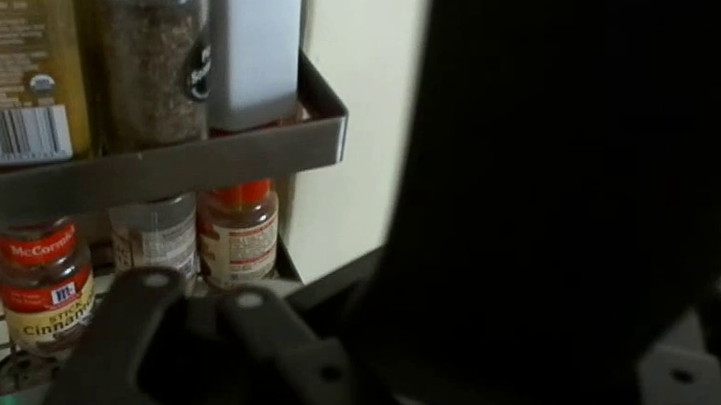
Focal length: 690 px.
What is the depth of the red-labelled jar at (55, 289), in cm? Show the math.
Physical size ≈ 4.2 cm
Edge pixels: (1, 301), (93, 281)
Size in the image = √((93 − 1)² + (301 − 281)²) = 94 px
Distance = focal length × physical size / size in the image = 690 × 4.2 / 94 = 30.8 cm
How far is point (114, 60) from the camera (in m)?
0.236
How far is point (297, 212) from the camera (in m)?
0.411
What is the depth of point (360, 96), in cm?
36.4
